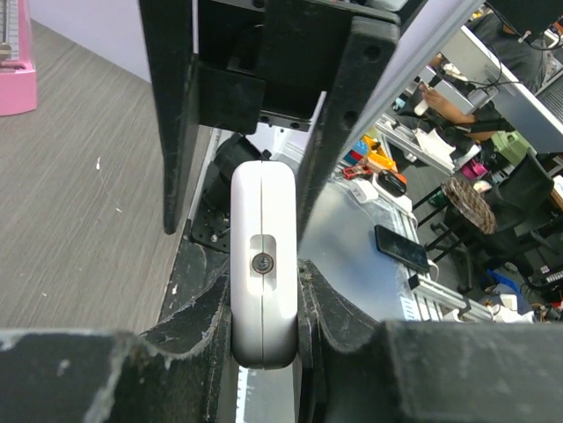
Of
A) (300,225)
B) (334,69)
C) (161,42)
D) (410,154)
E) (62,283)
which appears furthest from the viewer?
(410,154)

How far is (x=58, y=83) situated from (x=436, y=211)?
99.74 inches

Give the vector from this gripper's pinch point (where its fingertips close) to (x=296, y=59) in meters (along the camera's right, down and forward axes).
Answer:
(0.012, -0.092, 0.034)

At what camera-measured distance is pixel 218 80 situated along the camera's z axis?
0.662ft

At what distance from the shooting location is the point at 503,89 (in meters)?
0.861

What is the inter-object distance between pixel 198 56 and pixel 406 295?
740 millimetres

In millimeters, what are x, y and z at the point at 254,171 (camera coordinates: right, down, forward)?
(-7, -10, 97)

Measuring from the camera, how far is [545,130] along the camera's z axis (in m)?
0.860

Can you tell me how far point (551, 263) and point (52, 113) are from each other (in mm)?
3283

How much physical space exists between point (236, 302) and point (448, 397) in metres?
0.070

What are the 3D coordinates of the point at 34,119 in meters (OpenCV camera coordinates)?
(-0.367, -0.137, 0.557)

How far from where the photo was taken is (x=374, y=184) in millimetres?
1017

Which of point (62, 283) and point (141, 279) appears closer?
point (62, 283)

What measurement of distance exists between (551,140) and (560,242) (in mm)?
2423

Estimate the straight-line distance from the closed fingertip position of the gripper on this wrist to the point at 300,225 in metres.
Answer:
0.058

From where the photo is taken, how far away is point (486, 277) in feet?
8.752

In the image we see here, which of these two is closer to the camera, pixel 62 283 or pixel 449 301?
pixel 62 283

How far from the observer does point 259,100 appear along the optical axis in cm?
21.3

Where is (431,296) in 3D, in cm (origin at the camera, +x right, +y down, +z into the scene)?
(34.0, 19.3, 86.0)

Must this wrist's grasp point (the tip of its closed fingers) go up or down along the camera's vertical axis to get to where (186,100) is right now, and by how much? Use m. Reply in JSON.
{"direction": "up", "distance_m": 0.071}

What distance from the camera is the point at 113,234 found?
1.676 ft

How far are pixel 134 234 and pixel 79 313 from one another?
136mm

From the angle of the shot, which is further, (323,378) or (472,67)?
(472,67)

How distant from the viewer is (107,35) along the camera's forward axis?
742 millimetres

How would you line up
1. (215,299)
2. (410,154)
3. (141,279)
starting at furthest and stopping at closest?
(410,154) → (141,279) → (215,299)

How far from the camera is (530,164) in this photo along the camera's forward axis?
8.219 ft

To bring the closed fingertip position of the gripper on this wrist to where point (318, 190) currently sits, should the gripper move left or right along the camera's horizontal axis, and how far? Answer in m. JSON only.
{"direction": "right", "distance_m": 0.024}
